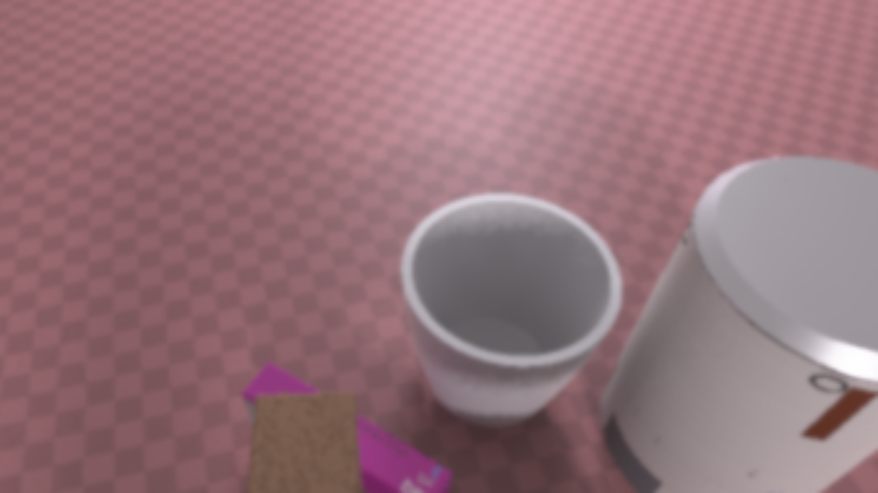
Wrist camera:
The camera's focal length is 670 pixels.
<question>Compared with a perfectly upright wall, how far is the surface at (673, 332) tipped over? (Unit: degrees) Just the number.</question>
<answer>0</answer>
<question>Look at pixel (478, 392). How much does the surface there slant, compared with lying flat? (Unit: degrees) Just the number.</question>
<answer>80</answer>
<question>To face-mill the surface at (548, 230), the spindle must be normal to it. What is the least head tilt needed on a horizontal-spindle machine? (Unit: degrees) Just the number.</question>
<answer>6</answer>
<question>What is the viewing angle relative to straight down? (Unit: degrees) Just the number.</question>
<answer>41</answer>
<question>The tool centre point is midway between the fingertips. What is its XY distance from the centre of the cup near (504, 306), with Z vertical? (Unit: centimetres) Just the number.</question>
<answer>10.1</answer>
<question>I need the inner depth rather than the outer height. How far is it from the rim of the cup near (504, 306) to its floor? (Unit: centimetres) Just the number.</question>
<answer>5.9</answer>
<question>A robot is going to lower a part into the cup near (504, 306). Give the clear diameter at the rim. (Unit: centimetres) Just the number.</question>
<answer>6.6</answer>
